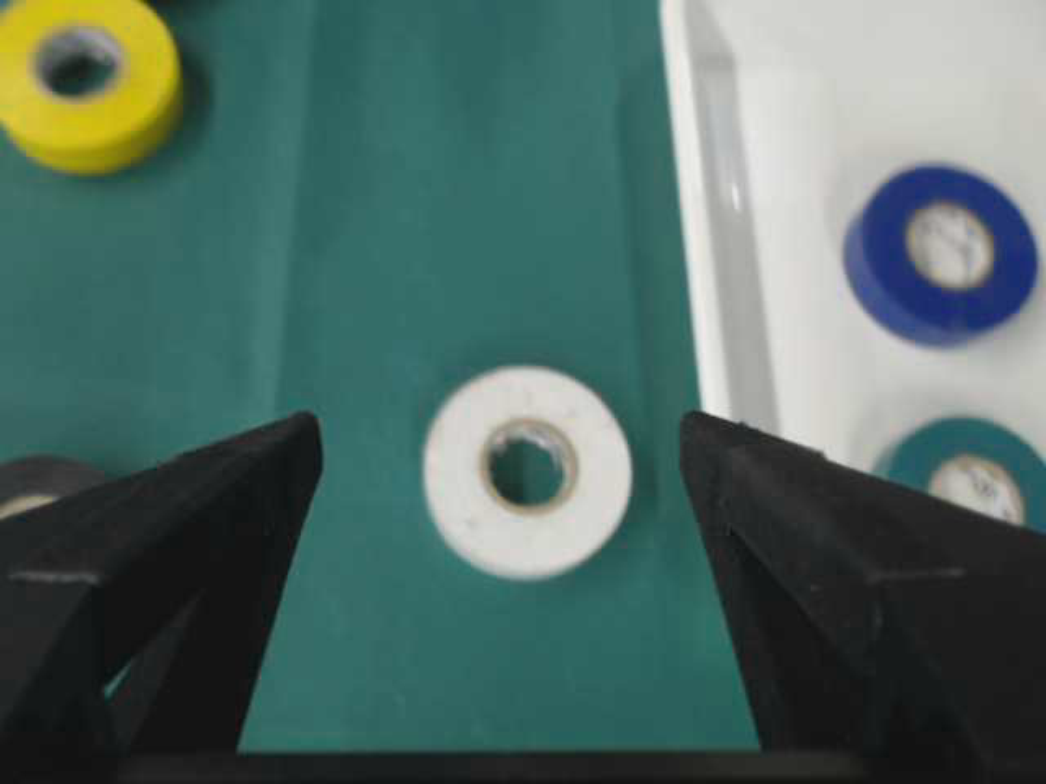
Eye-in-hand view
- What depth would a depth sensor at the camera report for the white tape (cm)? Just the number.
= 39.6
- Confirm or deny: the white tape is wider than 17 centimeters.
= No
